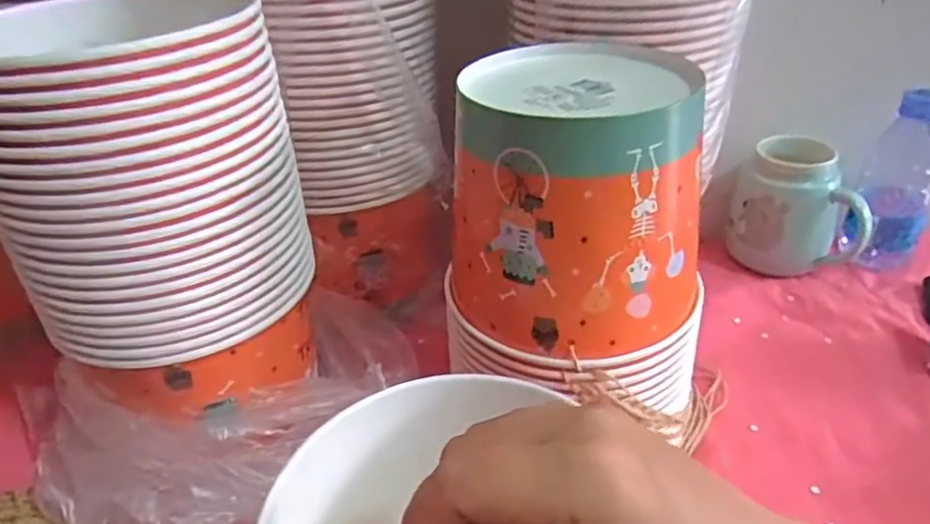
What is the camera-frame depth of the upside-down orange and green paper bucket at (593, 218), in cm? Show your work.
Edges: (581, 41), (581, 358)
True span parallel to the image plane: about 18.4 cm
Apparent span = 358 - 41 = 317 px
Focal length: about 640 px
Depth = focal length * true span / apparent span = 640 * 18.4 / 317 = 37.1 cm
